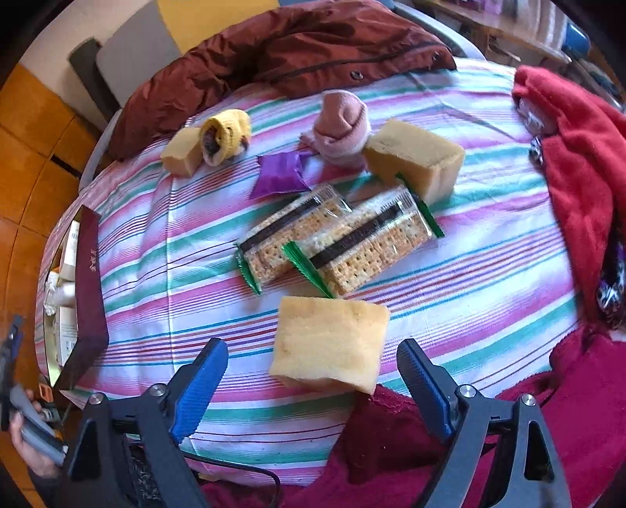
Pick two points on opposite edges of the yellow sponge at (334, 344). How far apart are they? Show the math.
Physical span: about 7.0 cm
Edge pixels: (275, 336), (382, 351)
Span in pixels = sqrt((382 - 275)^2 + (351 - 336)^2) = 108 px
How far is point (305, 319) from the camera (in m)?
0.152
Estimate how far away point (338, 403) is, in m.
0.160
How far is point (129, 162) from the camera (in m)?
0.330
